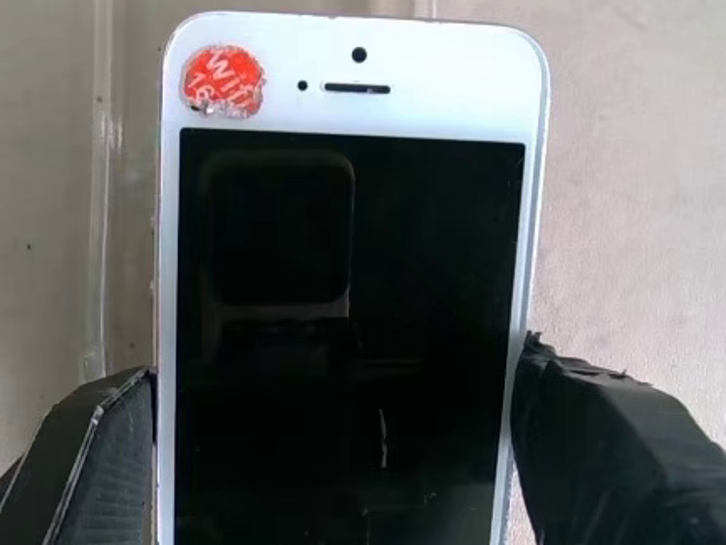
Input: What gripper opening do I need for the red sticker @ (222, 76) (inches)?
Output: 0.5 inches.
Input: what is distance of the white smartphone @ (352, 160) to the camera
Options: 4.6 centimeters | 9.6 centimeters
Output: 9.6 centimeters
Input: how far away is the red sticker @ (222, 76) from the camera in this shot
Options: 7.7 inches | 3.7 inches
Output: 3.7 inches
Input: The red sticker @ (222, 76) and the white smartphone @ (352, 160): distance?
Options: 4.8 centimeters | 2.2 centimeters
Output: 2.2 centimeters
